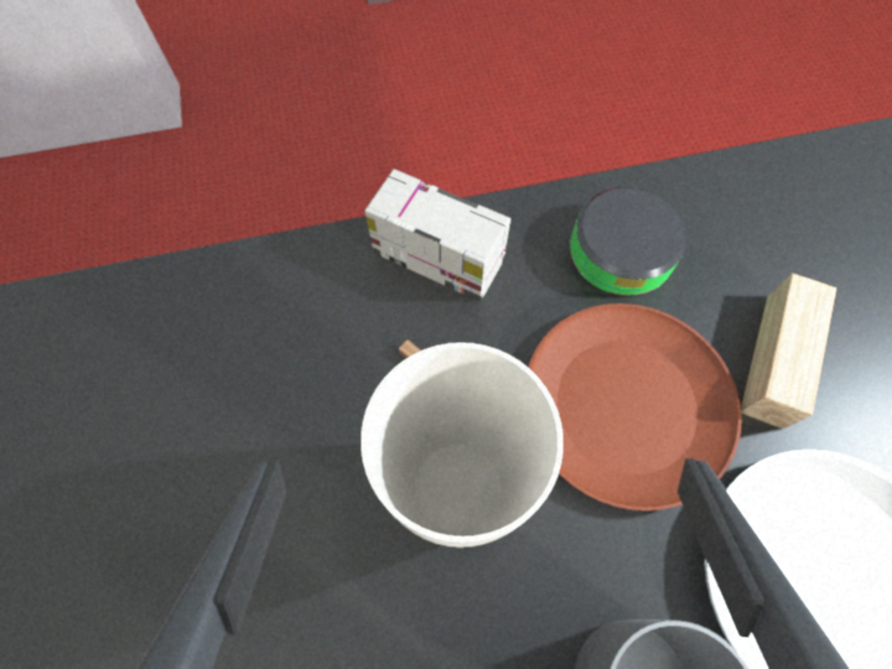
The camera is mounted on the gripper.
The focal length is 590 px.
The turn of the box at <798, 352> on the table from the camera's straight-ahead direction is 24 deg.
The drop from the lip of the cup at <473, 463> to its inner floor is 143 millimeters.
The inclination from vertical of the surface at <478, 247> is 90 deg.
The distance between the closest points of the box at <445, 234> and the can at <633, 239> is 55 millimeters.
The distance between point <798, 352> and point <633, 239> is 139 millimeters.
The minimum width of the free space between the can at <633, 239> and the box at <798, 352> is 77 millimeters.
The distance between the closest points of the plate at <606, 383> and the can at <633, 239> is 13 millimeters.
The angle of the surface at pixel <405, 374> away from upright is 1 deg.
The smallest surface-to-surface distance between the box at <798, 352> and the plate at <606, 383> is 6 millimeters.
